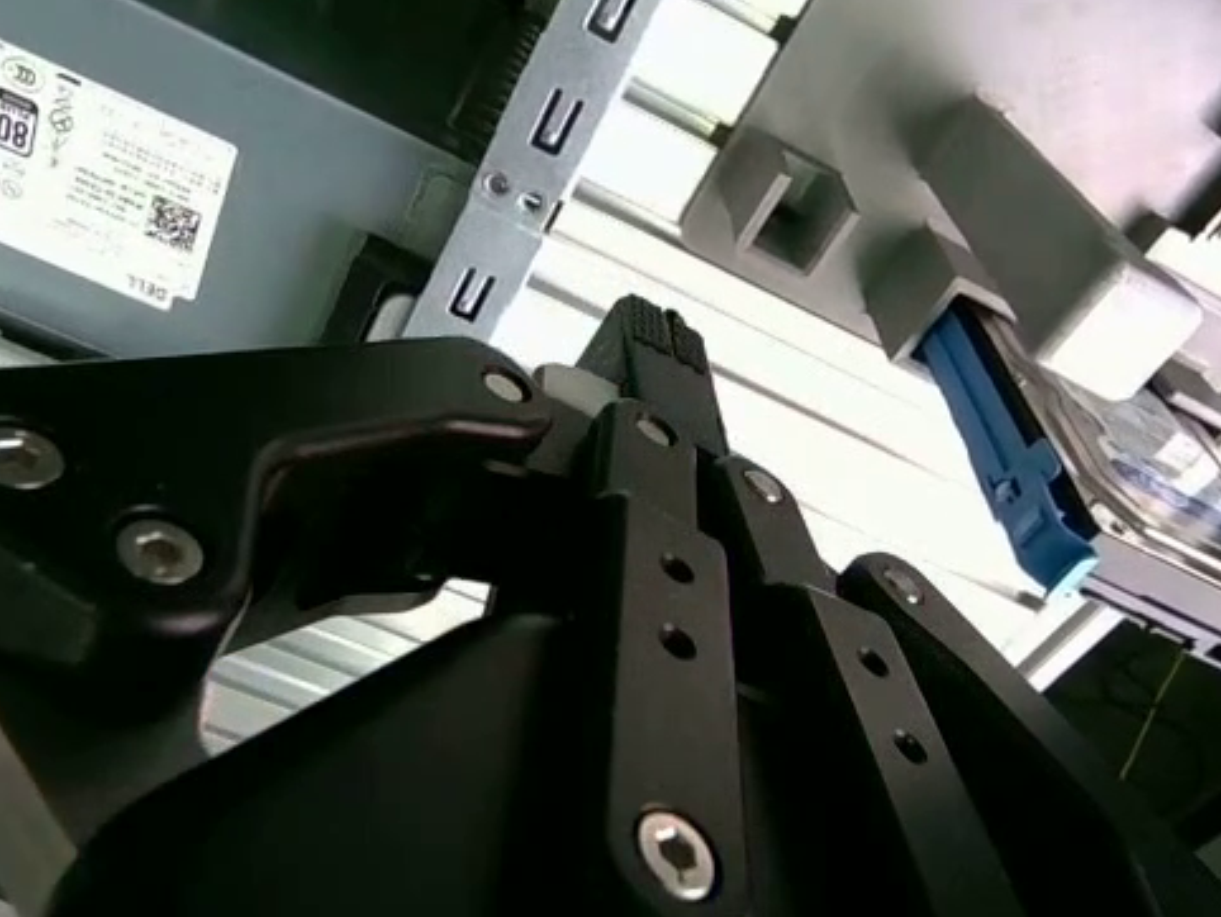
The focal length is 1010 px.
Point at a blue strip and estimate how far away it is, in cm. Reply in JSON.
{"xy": [1019, 469], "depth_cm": 26.7}
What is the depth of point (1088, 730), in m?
1.648
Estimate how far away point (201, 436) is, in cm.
8.4
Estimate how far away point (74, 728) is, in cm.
6.9
